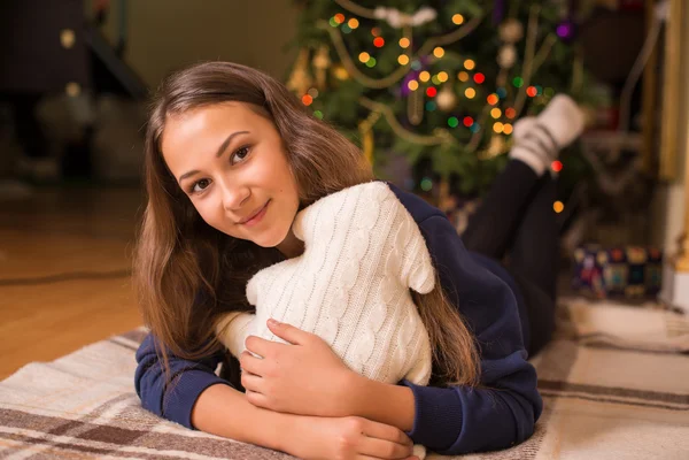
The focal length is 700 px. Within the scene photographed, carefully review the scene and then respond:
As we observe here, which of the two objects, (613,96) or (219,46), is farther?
(219,46)

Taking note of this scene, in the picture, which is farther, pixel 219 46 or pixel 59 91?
pixel 219 46

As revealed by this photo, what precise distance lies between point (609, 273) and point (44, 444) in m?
1.76

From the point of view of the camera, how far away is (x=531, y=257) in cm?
160

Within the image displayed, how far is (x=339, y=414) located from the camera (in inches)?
30.0

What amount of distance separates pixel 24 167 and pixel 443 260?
4.39m

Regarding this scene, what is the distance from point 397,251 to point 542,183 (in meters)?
0.97

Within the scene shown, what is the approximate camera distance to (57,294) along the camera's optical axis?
1.73m

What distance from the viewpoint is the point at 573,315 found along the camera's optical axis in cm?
173

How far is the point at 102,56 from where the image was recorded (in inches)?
174

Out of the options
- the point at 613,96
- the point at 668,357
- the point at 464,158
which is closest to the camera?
the point at 668,357

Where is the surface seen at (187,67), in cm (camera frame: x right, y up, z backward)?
(-21, 22, -94)

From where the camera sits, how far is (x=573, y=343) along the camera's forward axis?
4.90 ft

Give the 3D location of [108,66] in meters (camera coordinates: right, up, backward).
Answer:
(-1.52, 1.05, -4.50)

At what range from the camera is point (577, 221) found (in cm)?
289

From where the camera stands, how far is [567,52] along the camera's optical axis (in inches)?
98.1

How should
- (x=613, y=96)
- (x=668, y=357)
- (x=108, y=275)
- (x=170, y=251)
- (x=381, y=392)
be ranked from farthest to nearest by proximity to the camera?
1. (x=613, y=96)
2. (x=108, y=275)
3. (x=668, y=357)
4. (x=170, y=251)
5. (x=381, y=392)

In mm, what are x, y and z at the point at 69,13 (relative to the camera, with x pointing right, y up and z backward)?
(-1071, 843, -2725)

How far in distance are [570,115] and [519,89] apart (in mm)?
697

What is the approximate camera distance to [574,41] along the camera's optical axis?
8.49ft

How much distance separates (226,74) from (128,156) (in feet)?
14.7

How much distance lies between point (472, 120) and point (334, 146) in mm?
1740

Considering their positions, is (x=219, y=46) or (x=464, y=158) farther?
(x=219, y=46)
